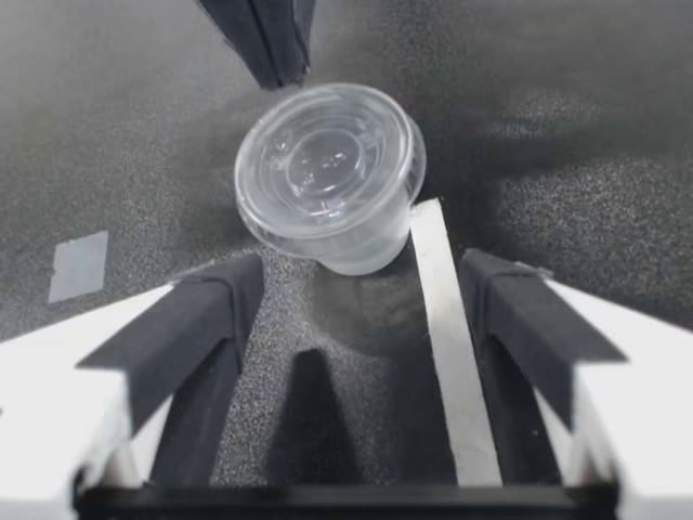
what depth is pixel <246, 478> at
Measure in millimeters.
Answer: Estimated at 158 millimeters.
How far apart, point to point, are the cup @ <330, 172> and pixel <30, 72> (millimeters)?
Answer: I'd say 174 millimeters.
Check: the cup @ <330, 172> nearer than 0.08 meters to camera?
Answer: Nope.
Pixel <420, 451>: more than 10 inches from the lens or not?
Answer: Nope.
